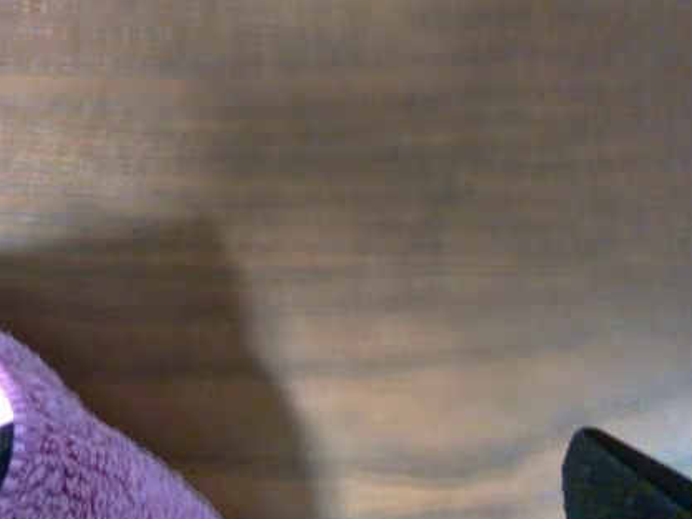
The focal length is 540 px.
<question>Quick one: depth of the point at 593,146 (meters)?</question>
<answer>0.171m</answer>
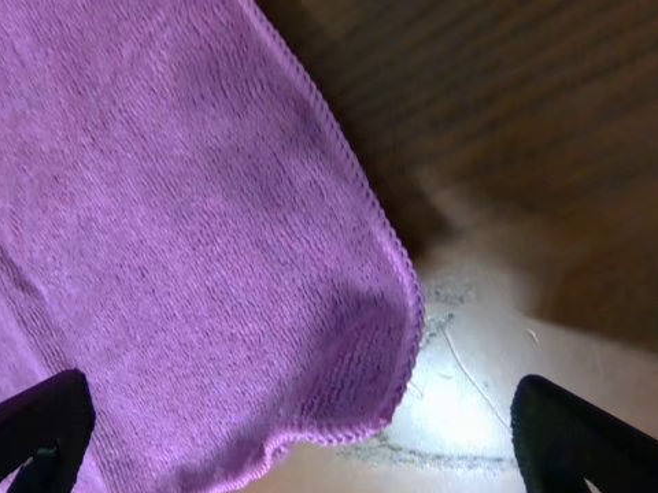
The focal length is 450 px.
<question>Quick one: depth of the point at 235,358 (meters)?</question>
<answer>0.151m</answer>
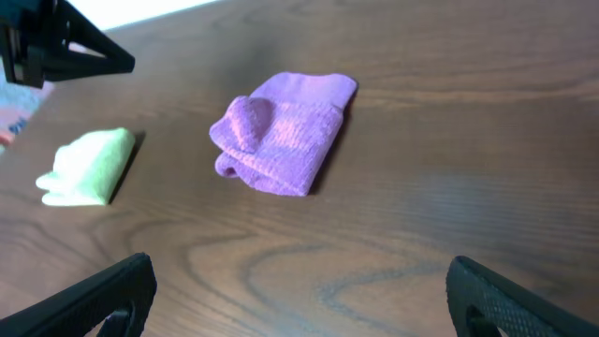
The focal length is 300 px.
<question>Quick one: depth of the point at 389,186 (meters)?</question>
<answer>0.316m</answer>
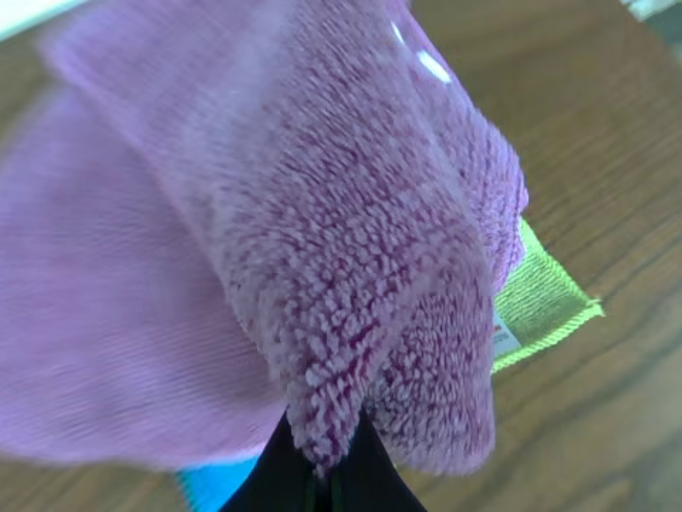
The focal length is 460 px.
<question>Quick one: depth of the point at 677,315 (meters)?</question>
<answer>0.209m</answer>
